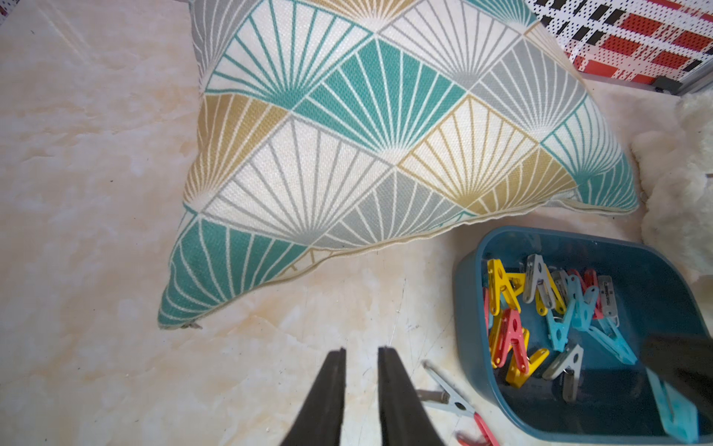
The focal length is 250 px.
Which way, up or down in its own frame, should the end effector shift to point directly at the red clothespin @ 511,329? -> Down
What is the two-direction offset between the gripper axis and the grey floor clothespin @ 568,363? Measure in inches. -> Right 8.8 inches, then down 6.3 inches
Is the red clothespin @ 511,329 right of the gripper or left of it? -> Right
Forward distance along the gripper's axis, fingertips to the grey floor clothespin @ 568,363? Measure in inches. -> 4.3 inches
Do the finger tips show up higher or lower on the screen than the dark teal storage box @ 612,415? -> Higher
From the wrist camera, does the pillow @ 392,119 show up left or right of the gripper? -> Right
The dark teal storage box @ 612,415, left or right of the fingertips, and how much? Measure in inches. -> Right 9.9 inches
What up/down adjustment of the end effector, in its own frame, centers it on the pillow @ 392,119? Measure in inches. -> Up 2.7 inches
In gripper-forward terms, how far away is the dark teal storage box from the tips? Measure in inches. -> 3.0 inches
